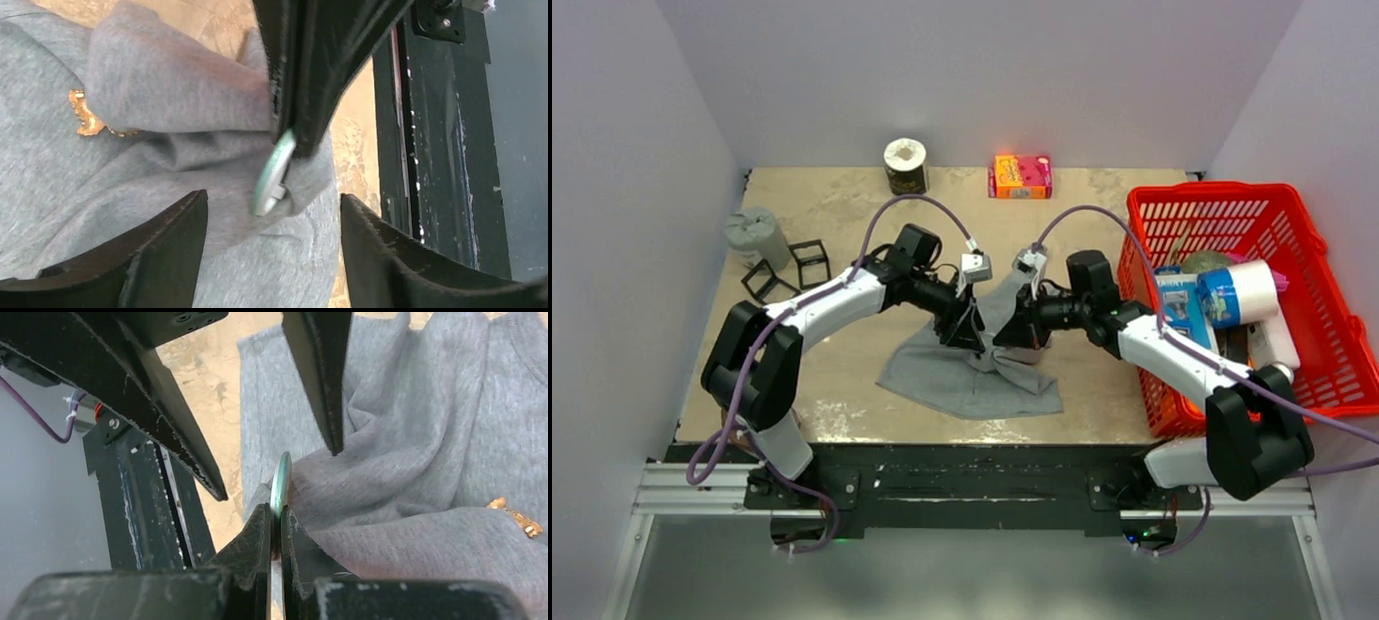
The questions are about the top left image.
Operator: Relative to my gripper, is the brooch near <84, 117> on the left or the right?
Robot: left
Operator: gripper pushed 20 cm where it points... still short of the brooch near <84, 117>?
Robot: Nope.
